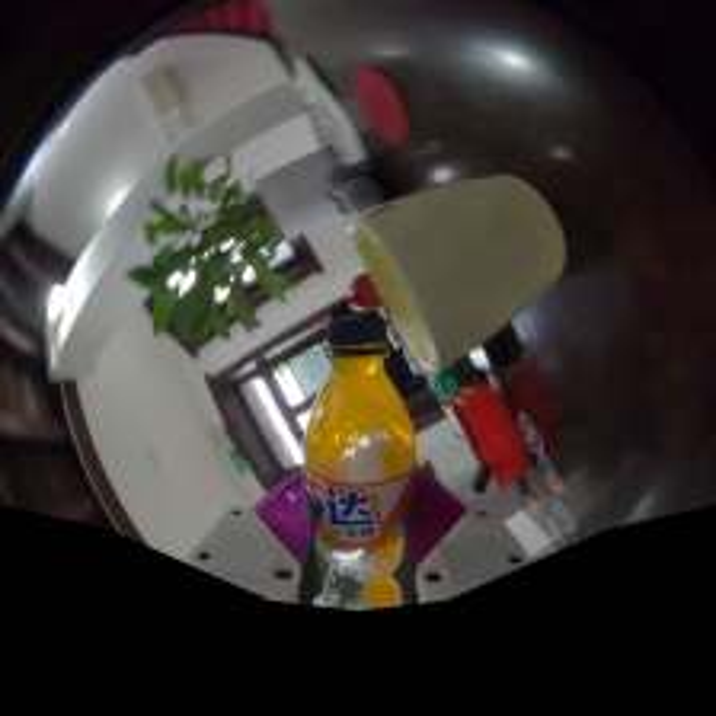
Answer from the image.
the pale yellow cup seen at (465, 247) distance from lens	10.0 cm
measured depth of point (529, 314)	18.0 cm
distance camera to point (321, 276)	334.6 cm
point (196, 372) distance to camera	339.2 cm
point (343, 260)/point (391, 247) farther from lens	Point (343, 260)
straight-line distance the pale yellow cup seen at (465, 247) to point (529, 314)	11.7 cm
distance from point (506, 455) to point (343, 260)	327.2 cm
